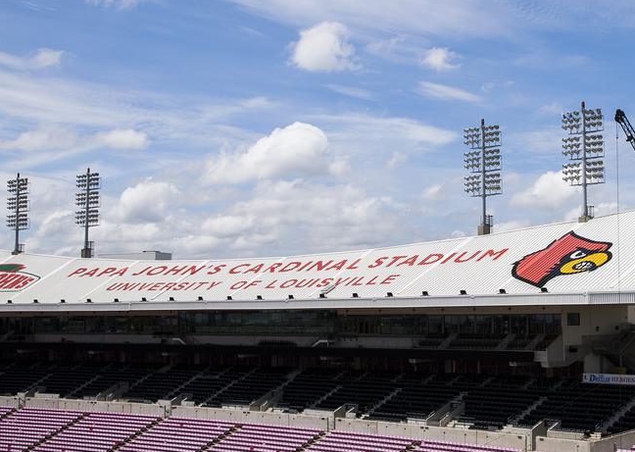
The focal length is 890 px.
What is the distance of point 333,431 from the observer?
122ft

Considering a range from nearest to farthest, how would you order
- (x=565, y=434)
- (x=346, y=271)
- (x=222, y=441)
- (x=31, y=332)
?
(x=565, y=434) → (x=222, y=441) → (x=346, y=271) → (x=31, y=332)

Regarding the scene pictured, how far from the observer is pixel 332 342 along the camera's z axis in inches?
1762

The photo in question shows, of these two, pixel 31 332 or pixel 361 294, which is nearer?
pixel 361 294

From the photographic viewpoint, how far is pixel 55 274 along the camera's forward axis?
57893 mm

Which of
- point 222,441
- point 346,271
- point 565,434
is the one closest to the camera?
point 565,434

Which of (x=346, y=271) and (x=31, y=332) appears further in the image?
(x=31, y=332)

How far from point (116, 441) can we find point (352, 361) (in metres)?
12.2

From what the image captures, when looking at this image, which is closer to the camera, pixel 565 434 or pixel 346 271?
pixel 565 434

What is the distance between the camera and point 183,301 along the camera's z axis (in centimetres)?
4514

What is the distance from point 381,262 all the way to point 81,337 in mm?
20480

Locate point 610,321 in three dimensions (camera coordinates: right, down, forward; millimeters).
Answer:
(12613, 4103, 37977)

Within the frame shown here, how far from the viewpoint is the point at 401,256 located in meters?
45.6

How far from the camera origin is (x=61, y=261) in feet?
201

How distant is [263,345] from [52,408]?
1159cm

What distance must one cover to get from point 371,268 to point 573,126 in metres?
13.5

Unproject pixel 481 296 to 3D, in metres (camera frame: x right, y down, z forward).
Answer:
(6.51, 2.80, 35.01)

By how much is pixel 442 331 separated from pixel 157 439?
551 inches

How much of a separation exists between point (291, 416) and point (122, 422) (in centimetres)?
946

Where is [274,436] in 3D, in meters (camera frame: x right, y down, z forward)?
(-1.82, 9.02, 37.76)

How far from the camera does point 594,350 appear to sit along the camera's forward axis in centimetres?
3721

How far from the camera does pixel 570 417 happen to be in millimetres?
33261

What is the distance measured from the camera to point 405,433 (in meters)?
35.0
